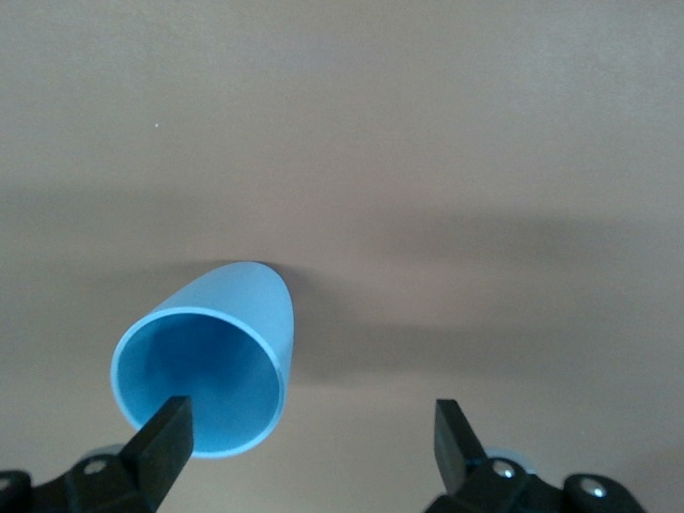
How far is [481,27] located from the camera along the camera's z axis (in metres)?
0.232

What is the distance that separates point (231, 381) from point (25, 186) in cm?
18.3

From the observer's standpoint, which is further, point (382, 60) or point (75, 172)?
point (75, 172)

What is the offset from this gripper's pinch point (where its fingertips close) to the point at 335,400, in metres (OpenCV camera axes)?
(0.004, 0.046, 0.144)

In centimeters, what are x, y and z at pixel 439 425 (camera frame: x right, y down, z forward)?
(3.2, 5.7, 14.0)

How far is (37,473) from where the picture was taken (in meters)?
0.333

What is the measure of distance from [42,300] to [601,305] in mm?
388

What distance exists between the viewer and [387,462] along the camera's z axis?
1.065 feet

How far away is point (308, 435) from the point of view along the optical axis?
318 mm

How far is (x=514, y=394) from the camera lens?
30.4 centimetres

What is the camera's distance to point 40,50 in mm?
238

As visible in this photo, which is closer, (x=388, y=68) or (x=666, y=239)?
(x=388, y=68)

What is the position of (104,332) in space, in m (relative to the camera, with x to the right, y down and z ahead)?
(-0.172, 0.053, 0.293)

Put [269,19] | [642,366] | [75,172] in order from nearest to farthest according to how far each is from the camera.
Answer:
1. [269,19]
2. [75,172]
3. [642,366]

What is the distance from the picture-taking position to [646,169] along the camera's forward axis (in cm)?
25.4

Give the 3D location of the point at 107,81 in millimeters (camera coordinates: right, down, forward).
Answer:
(-141, -105, 243)

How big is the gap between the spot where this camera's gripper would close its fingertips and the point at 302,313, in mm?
126

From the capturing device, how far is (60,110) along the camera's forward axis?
0.248 m

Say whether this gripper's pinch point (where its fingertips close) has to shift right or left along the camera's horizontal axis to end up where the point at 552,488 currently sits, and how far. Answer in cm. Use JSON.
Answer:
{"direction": "right", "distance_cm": 6.3}

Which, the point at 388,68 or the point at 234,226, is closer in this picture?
the point at 388,68

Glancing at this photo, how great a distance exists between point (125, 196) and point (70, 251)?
0.058 m

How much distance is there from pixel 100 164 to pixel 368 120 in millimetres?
169

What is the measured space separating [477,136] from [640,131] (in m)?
0.099

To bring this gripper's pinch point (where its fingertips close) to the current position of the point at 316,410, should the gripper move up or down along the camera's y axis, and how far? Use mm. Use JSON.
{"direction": "down", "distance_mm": 55}

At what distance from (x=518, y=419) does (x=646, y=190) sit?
0.182m

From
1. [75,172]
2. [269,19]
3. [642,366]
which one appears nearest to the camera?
[269,19]

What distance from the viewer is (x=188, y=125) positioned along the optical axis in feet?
0.819
